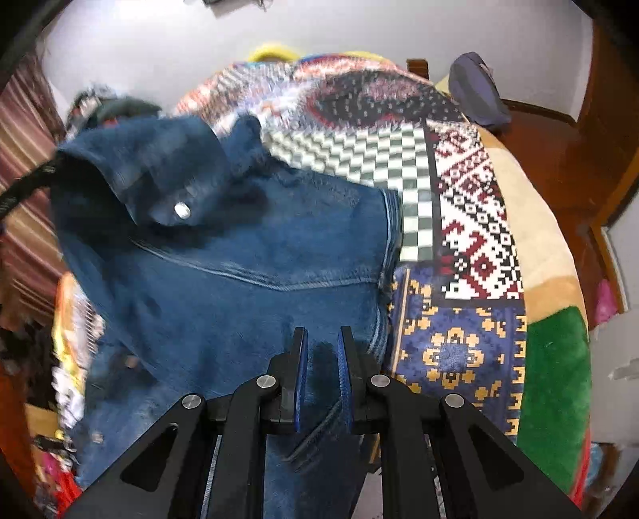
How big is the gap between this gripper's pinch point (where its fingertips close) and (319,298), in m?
0.050

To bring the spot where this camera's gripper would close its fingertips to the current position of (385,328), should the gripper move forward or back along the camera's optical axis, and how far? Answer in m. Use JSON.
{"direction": "forward", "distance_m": 0.025}

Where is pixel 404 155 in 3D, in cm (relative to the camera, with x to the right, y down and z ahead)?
(9.1, -12.6, 23.9)

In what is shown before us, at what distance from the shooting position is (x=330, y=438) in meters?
0.116

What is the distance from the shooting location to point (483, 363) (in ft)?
0.434

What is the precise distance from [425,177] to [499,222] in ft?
0.278

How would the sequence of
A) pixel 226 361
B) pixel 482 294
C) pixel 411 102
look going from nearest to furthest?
pixel 482 294, pixel 226 361, pixel 411 102

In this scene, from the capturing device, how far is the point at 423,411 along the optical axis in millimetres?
65

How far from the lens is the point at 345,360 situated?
3.76 inches

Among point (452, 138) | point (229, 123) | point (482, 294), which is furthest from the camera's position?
point (229, 123)

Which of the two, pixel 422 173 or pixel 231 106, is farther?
pixel 231 106

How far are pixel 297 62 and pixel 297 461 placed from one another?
79.3 cm

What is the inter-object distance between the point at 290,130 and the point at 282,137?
0.019 m

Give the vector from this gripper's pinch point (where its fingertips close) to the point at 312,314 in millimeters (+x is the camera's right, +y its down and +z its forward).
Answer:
(-8, -4, 42)

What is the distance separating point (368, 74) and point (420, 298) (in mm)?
443

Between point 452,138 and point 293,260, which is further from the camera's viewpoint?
point 452,138

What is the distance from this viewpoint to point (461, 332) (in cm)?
14.9

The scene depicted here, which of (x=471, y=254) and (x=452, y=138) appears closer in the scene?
(x=471, y=254)

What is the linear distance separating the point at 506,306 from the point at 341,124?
30.5cm

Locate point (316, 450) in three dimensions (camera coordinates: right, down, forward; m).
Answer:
(-0.004, 0.102, 0.110)

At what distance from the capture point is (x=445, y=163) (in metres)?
0.215

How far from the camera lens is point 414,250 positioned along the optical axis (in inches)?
7.62

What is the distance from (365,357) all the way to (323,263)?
107 mm

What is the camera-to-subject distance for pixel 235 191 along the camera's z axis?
265mm

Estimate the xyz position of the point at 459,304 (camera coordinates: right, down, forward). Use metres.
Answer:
(0.101, 0.026, 0.159)

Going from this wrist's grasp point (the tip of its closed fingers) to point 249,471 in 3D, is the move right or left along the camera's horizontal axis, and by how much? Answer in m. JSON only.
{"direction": "left", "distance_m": 0.018}

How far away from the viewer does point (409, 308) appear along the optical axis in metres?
0.175
